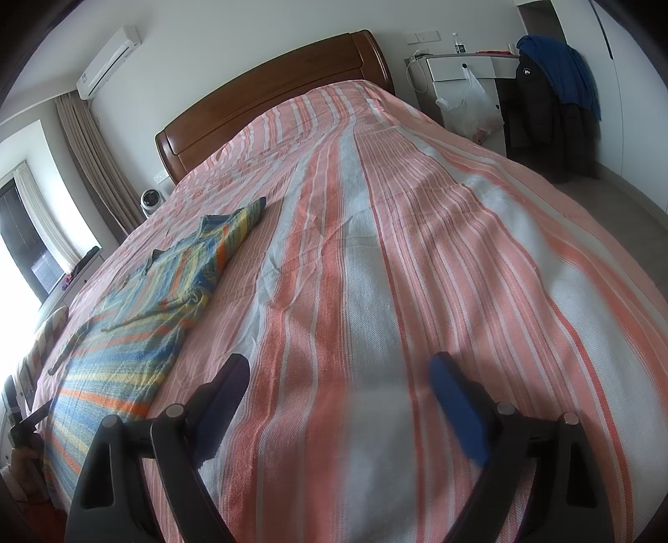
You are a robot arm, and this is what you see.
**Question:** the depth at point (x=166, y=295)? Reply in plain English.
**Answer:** Approximately 24.4 cm.

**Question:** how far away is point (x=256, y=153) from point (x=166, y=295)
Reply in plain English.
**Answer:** It's about 108.7 cm.

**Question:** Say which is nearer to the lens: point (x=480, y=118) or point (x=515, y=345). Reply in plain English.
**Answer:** Point (x=515, y=345) is closest.

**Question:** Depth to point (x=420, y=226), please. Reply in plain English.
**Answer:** Roughly 16.0 cm from the viewpoint.

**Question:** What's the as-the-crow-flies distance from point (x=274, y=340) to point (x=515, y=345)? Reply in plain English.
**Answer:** Roughly 12.2 cm in a straight line.

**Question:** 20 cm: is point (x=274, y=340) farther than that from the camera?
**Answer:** no

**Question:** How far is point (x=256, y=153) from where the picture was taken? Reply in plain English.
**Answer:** I'd say 108.9 cm.

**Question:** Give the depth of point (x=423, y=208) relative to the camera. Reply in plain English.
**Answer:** Roughly 17.4 cm.

